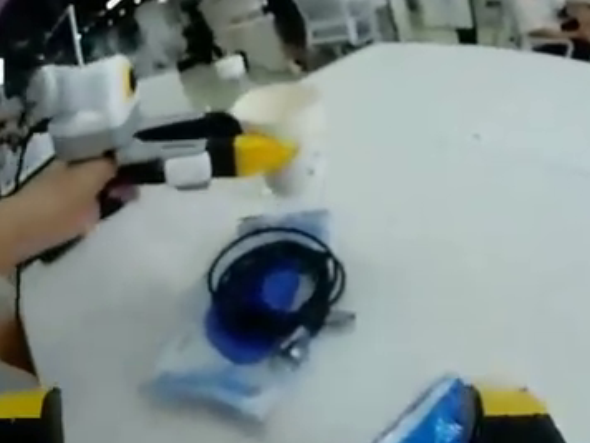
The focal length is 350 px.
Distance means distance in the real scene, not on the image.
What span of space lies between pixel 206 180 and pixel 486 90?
56.6 cm

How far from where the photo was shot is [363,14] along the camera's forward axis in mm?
2642

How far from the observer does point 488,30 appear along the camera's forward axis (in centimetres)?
266.6

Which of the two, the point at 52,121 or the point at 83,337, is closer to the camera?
the point at 52,121

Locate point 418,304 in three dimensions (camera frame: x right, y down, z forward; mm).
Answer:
(98, 63, 258)

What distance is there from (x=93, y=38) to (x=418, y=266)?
5126 millimetres

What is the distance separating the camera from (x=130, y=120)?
0.747ft

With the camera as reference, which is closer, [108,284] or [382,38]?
[108,284]

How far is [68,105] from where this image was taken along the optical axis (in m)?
0.194

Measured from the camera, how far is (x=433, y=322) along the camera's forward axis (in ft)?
0.791

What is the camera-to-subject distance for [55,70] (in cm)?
18.1

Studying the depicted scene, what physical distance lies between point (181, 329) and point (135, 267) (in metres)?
0.145

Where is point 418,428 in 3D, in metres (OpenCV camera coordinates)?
(0.078, 0.123, 0.177)

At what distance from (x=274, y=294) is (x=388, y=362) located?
0.114m

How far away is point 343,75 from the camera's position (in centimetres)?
80.5

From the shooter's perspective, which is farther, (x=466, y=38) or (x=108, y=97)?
(x=466, y=38)

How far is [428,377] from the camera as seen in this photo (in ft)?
0.683

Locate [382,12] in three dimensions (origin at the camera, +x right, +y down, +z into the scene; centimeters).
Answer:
(90.5, -206.7, 297.7)

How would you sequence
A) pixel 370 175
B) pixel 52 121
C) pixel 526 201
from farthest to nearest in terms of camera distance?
pixel 370 175, pixel 526 201, pixel 52 121

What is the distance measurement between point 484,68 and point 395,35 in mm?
2981

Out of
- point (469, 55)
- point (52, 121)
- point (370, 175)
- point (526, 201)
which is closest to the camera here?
point (52, 121)

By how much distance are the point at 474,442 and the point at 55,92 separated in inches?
10.88

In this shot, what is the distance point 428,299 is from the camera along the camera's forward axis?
259 mm
